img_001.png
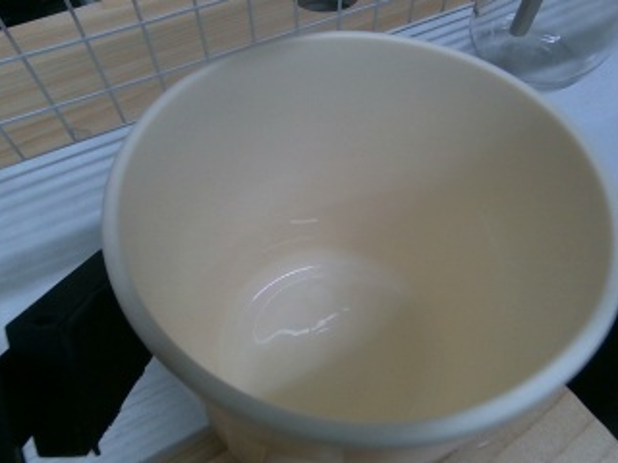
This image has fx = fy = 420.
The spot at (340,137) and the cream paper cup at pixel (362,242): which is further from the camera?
cream paper cup at pixel (362,242)

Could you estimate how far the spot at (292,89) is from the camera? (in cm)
9.8

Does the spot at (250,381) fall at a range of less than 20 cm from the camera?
Yes

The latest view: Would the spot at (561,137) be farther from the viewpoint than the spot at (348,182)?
No

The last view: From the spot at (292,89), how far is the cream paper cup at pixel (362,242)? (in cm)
6.0

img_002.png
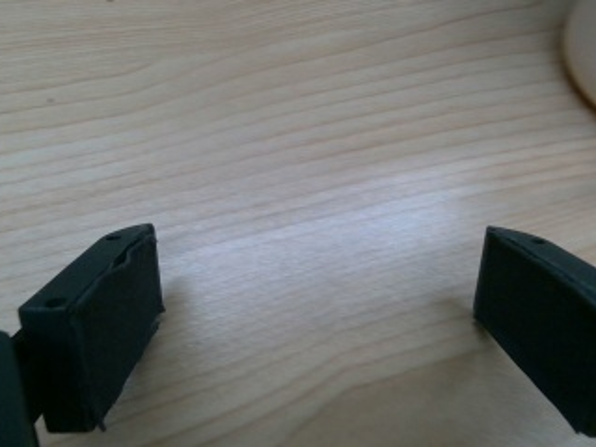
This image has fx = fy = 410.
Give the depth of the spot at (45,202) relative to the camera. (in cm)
11.3

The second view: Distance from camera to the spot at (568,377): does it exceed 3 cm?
Yes

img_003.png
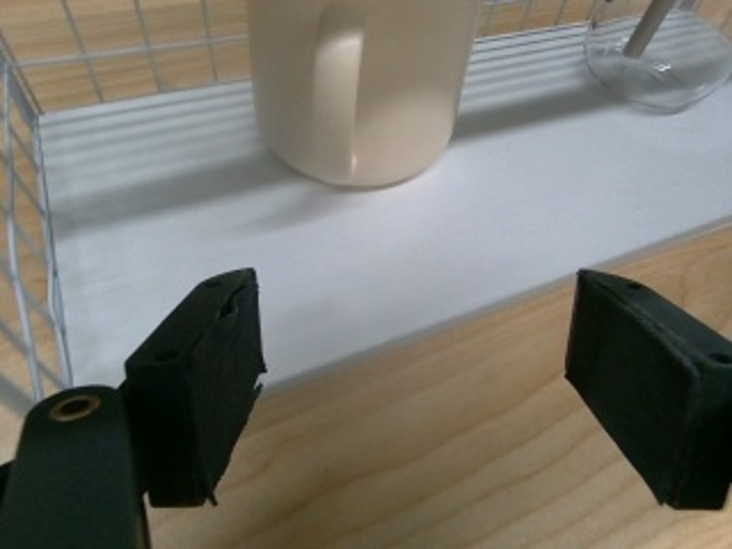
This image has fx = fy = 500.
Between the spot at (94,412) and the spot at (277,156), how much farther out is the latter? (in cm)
14.6

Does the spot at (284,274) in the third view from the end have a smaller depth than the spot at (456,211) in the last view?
Yes

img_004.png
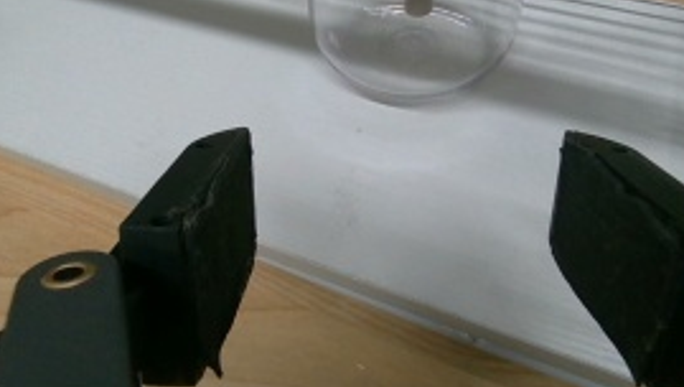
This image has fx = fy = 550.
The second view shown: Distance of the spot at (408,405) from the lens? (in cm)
9.4

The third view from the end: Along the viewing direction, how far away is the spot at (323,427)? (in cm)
9.0

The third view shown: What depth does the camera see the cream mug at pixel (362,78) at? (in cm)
15.6

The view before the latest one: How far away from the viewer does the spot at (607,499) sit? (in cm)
15.7

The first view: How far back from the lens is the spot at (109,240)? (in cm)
6.4

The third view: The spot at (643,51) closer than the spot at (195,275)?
No

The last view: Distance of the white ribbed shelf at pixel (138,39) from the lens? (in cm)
22.2

